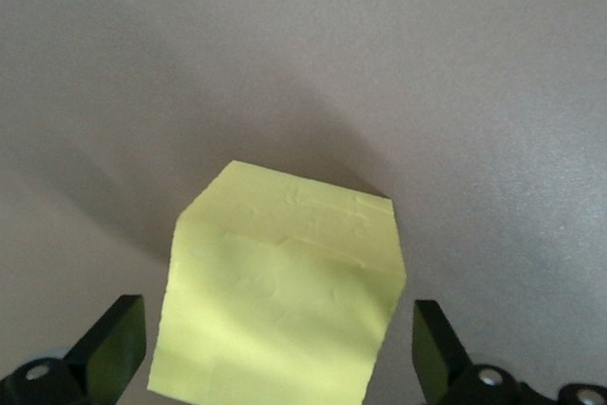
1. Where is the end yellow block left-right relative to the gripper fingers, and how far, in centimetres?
0.5cm to the right
